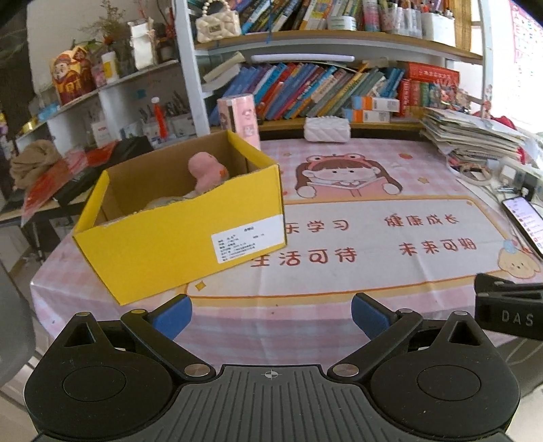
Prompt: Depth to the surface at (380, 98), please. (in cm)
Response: 63.2 centimeters

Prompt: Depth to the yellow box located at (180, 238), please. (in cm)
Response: 25.7 centimeters

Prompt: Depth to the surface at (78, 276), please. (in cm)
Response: 32.1 centimeters

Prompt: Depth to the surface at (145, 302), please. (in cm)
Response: 27.5 centimeters

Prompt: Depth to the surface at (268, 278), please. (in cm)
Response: 29.2 centimeters

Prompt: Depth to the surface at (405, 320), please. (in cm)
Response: 8.3 centimeters

